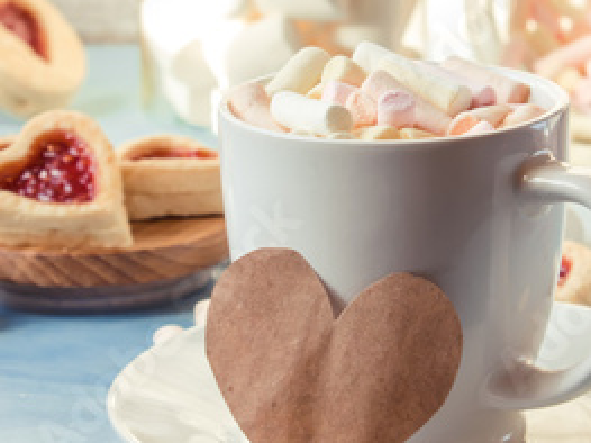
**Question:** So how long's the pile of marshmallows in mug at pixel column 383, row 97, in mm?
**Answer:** 75 millimetres.

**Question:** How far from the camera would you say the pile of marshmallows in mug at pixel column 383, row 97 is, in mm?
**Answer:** 549 millimetres.

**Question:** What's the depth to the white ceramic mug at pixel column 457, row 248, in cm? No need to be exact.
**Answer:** 54 centimetres.

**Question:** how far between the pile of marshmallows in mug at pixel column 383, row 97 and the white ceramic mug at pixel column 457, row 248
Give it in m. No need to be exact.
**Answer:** 0.04 metres.

